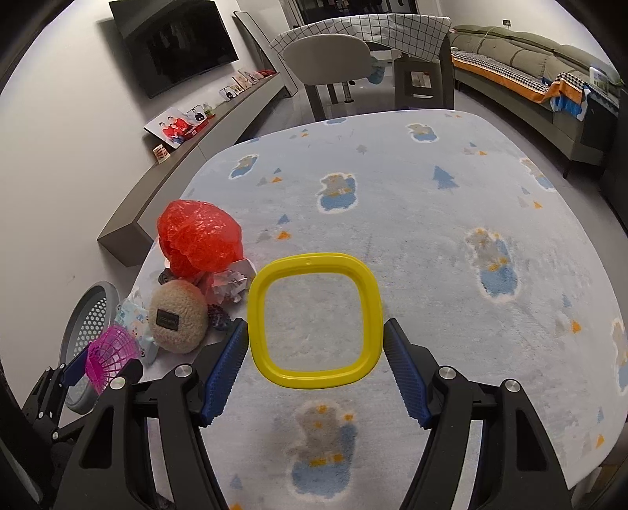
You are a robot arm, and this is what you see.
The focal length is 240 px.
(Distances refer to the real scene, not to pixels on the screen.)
Euclidean the spot at pixel [414, 300]–the spot at pixel [431, 210]	0.12m.
front-most of the spot at pixel [431, 210], the spot at pixel [137, 131]	The spot at pixel [431, 210].
depth reading for the spot at pixel [406, 174]	0.30m.
the spot at pixel [268, 71] distance from lens	1.98m.
the spot at pixel [453, 145] distance from lens	0.32m.
the spot at pixel [414, 300] compared to the spot at pixel [316, 379], nearer	The spot at pixel [316, 379].
